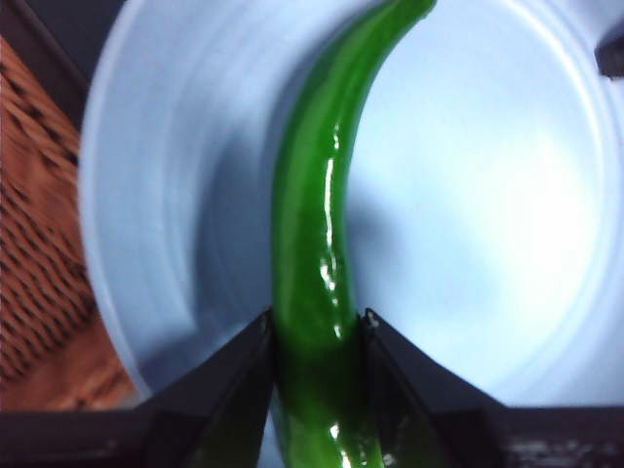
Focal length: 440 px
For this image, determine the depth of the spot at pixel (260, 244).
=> 6.1 inches
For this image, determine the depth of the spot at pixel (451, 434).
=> 2.9 inches
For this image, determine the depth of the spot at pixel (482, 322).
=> 7.6 inches
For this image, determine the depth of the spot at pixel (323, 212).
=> 4.8 inches
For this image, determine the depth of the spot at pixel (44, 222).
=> 7.7 inches
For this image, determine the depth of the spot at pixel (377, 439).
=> 4.8 inches
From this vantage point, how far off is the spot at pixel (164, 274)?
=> 5.7 inches
